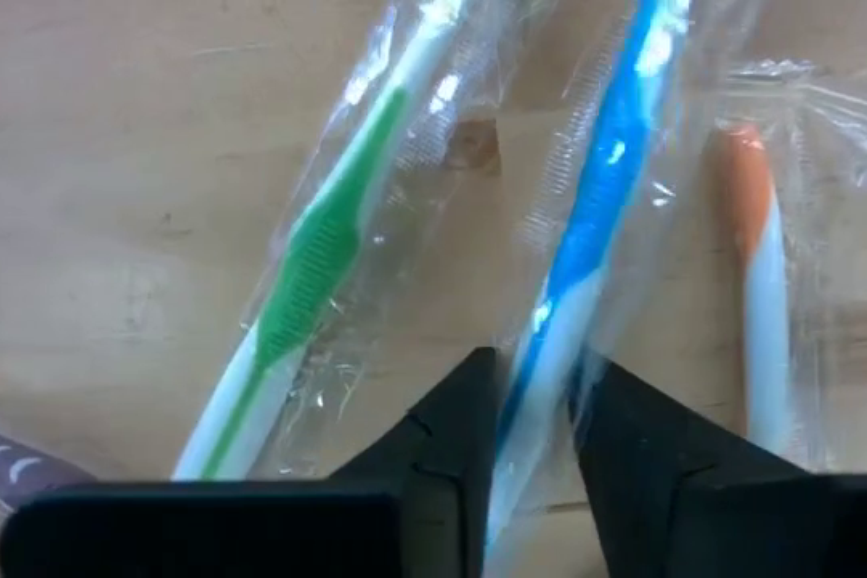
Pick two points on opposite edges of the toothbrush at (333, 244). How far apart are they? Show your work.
Actual size ≈ 1.3 cm
Endpoints: (295, 226), (357, 256)
Apparent size = sqrt((357 - 295)^2 + (256 - 226)^2) = 69 px
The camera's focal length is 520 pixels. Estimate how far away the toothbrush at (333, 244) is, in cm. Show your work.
Distance from the camera = focal length * actual size / apparent size = 520 * 1.3 / 69 = 9.8 cm
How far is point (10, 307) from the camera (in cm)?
10.0
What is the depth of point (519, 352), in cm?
9.6
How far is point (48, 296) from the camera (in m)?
0.099
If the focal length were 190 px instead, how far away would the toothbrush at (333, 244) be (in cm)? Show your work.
Distance from the camera = focal length * actual size / apparent size = 190 * 1.3 / 69 = 3.6 cm
